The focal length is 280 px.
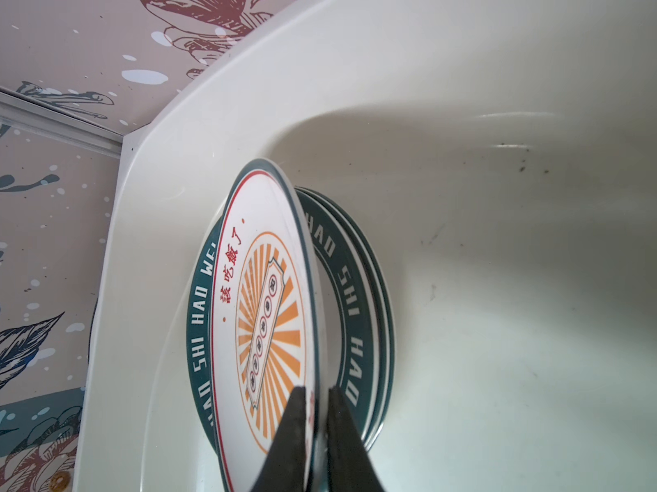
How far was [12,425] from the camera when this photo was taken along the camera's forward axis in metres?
0.458

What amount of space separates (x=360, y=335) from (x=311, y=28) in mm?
125

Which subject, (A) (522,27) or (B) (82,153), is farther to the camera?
(B) (82,153)

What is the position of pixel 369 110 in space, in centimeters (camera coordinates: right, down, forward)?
(2.0, -6.2, 13.5)

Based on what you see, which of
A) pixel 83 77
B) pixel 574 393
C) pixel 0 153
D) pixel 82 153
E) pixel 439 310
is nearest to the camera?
pixel 574 393

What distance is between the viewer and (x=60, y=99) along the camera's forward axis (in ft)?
1.339

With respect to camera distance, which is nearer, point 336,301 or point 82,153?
point 336,301

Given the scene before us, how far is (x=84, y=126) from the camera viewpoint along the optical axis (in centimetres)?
47.2

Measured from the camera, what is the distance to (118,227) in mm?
204

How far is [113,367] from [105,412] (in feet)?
0.100

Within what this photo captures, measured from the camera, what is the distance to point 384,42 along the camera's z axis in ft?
0.321

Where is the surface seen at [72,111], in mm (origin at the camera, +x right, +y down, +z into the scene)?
(-431, -212, 441)

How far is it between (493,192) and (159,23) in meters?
0.307

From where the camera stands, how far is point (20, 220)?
0.444m

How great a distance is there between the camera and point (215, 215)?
247mm

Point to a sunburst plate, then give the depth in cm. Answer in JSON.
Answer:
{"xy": [264, 298], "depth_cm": 15.0}

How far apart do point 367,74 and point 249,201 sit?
0.084m

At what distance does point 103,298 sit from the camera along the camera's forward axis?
20.0cm
